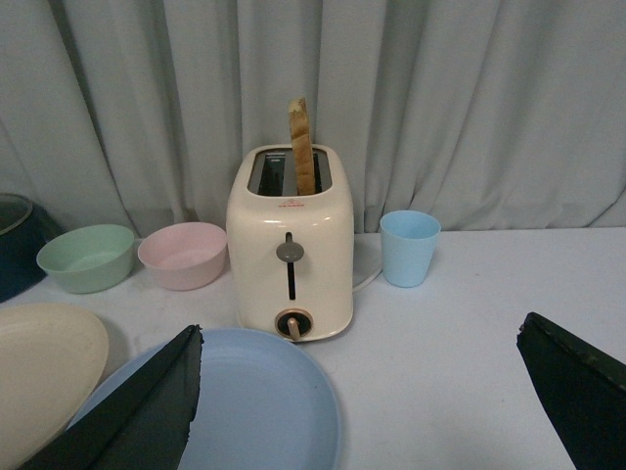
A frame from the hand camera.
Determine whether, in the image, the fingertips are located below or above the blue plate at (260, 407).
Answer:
In the image, the fingertips are above the blue plate at (260, 407).
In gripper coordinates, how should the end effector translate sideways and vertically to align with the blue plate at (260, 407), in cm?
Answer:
It's 5.8 cm to the left and 25.1 cm down.
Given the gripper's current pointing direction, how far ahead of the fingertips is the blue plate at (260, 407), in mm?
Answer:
Approximately 162 mm.
